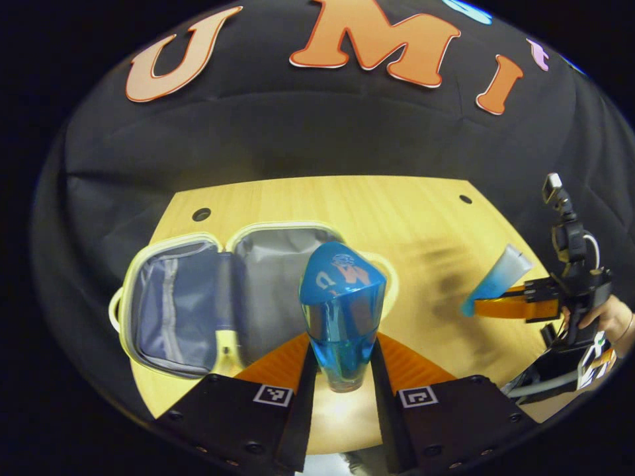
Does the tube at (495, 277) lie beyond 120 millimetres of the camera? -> Yes.
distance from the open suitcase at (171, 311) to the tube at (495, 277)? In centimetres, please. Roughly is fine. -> 50
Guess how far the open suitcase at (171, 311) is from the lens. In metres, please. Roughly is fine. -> 0.29
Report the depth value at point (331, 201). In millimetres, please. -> 570
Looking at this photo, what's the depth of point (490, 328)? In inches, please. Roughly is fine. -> 11
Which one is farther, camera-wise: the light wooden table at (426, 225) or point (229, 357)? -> light wooden table at (426, 225)
